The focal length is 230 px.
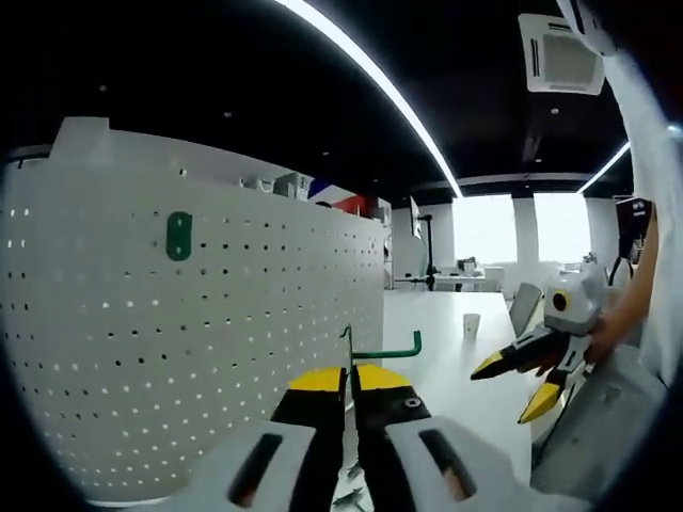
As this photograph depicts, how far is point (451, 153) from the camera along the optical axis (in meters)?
3.31

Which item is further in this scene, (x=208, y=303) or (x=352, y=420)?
(x=352, y=420)

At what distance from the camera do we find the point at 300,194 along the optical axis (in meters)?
2.80

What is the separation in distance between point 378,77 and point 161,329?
218.4 cm

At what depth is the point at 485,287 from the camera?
2979 millimetres

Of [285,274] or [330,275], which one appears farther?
[330,275]

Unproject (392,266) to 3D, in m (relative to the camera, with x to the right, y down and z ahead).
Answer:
(1.063, 0.117, 5.018)

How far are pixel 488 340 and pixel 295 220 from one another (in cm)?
75.7

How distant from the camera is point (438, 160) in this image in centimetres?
306.4

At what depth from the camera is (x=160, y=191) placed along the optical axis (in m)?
0.14

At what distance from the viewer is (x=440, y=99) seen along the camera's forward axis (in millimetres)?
2062

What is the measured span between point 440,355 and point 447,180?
186.04 inches

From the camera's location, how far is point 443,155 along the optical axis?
9.696 ft

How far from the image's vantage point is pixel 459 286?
11.070 ft

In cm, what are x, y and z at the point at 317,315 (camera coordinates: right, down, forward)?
(-3.9, 7.8, 31.6)

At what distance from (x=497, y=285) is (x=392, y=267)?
247.6cm

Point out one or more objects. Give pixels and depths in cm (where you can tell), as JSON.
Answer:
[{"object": "white perforated mounting plate", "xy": [213, 341], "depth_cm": 19.0}, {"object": "green hook assembly", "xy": [382, 353]}]

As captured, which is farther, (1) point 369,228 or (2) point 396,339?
(2) point 396,339
